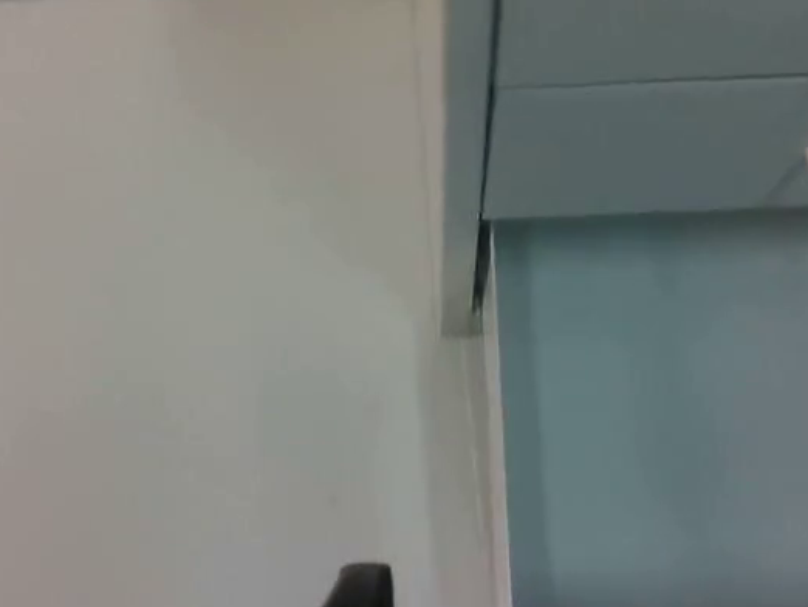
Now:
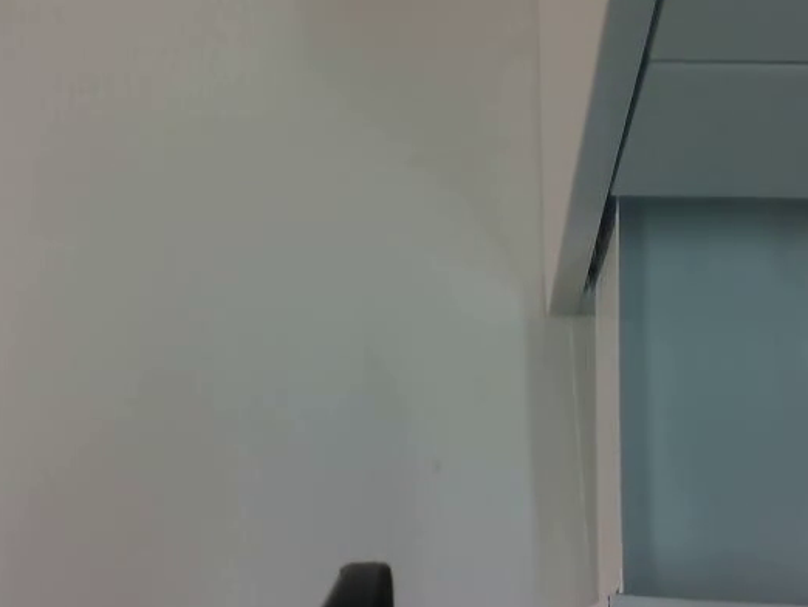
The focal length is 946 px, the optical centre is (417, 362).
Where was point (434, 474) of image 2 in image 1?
[330, 508]
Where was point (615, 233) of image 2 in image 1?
[491, 256]
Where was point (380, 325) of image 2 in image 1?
[270, 359]
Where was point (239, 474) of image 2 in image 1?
[128, 522]
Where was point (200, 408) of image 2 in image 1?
[85, 456]
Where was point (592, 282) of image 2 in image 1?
[479, 304]
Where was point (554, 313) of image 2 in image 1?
[446, 335]
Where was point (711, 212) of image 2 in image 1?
[590, 229]
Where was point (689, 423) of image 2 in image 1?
[581, 439]
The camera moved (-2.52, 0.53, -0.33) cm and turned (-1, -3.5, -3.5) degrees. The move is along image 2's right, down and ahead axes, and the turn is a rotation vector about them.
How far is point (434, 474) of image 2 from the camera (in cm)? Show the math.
In image 1: (330, 508)
Lens distortion: small
Corrected for the turn = (330, 508) rotated by (1, 3.5, 3.5) degrees = (380, 487)
Disparity in x = 380 - 434 = -54 px
Pixels from centre = 380 - 417 = -37 px
Depth = (focal length × move right - pixels from centre × move ahead) / disparity = (946 × (-2.52) - (-37) × (-0.33)) / (-54) = (-2383.92 - 12.21) / (-54) = -2396.13 / (-54) = 44.4 cm
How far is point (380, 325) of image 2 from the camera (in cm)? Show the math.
In image 1: (270, 359)
Lens distortion: small
Corrected for the turn = (270, 359) rotated by (1, 3.5, 3.5) degrees = (330, 335)
Disparity in x = 330 - 380 = -50 px
Pixels from centre = 330 - 417 = -87 px
Depth = (focal length × move right - pixels from centre × move ahead) / disparity = (946 × (-2.52) - (-87) × (-0.33)) / (-50) = (-2383.92 - 28.71) / (-50) = -2412.63 / (-50) = 48.3 cm
